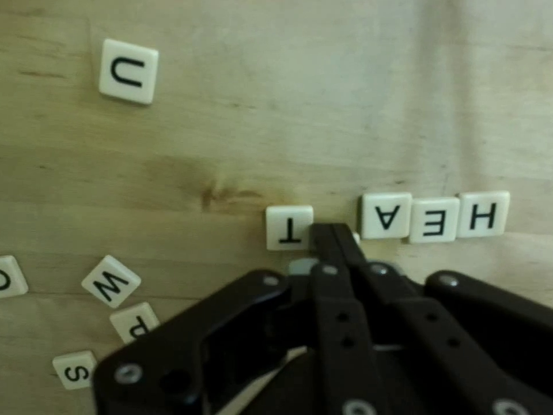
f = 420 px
Quick one: the wooden table at column 23, row 144 nearer the lens than the spot at column 326, row 355?
Options: No | Yes
No
Quick one: the tile at column 386, row 216 nearer the lens than the spot at column 266, row 57?
Options: Yes | No
No
Work out how far the spot at column 262, row 158 is from the camera's viewpoint.
Options: 0.252 m | 0.162 m | 0.067 m | 0.104 m
0.162 m
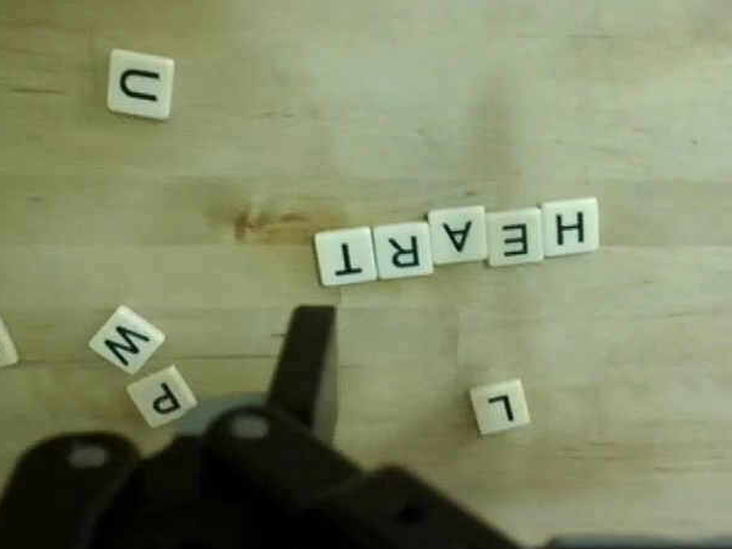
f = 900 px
Work out how far the tile at column 459, row 234 is from the camera's viewpoint.
Options: 0.297 m | 0.146 m
0.297 m
